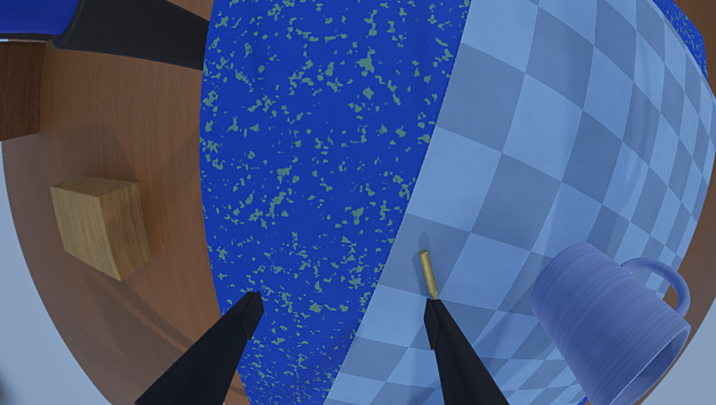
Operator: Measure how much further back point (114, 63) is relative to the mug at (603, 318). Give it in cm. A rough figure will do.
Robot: about 59 centimetres
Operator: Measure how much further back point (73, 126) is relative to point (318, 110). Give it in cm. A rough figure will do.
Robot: about 64 centimetres
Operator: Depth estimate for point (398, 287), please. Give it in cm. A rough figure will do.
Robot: about 16 centimetres
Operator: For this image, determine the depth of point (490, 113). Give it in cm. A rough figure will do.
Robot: about 13 centimetres
